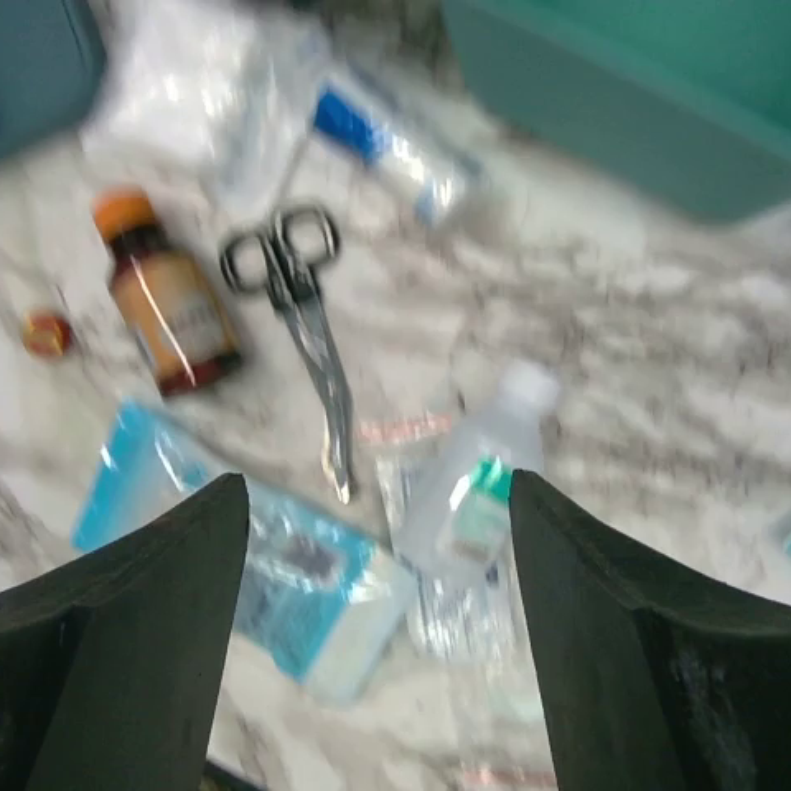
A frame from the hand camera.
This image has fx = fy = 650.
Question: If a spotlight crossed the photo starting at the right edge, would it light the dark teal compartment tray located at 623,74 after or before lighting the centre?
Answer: before

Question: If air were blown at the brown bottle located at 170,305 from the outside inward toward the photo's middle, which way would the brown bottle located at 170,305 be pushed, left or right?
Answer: right

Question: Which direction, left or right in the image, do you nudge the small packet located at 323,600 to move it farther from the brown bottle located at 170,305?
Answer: right

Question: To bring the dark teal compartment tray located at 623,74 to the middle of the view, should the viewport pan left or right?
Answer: right

